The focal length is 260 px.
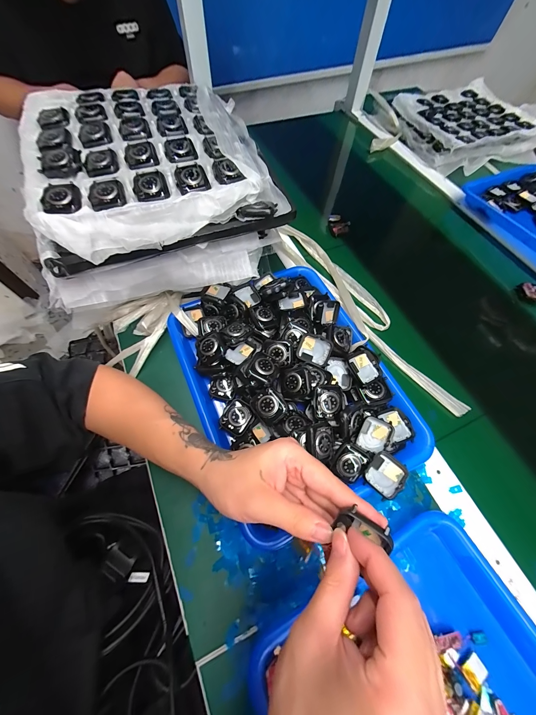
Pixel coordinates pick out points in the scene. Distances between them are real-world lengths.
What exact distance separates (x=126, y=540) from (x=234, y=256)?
1.350 ft

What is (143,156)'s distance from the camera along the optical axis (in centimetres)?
32.9

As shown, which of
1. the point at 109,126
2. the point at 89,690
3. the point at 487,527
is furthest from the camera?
the point at 109,126

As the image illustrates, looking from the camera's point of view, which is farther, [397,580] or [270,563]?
[270,563]

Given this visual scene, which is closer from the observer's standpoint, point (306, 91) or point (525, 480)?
point (525, 480)

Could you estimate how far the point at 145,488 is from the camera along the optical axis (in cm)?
42.3

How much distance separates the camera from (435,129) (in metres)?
0.604

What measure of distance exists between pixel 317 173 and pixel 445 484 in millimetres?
1023

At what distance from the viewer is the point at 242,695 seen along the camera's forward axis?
0.239 meters

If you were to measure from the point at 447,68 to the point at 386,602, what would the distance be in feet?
6.581

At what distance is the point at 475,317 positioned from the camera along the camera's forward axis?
845 millimetres

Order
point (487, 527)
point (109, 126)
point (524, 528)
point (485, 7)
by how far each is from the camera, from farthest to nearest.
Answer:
point (485, 7) → point (524, 528) → point (109, 126) → point (487, 527)

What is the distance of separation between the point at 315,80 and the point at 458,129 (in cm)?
89.1

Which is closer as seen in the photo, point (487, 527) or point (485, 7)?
point (487, 527)

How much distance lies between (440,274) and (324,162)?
1.786 ft

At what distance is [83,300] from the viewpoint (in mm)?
318

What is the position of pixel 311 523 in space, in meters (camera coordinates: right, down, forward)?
(0.032, 0.122, 0.192)

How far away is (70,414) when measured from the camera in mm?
289

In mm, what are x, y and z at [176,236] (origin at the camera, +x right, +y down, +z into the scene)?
(-108, -143, 308)

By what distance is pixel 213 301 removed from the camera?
0.381 meters

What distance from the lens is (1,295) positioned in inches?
41.42

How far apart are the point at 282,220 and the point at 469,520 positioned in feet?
1.416

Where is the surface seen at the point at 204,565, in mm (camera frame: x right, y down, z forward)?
(-68, 223, 279)
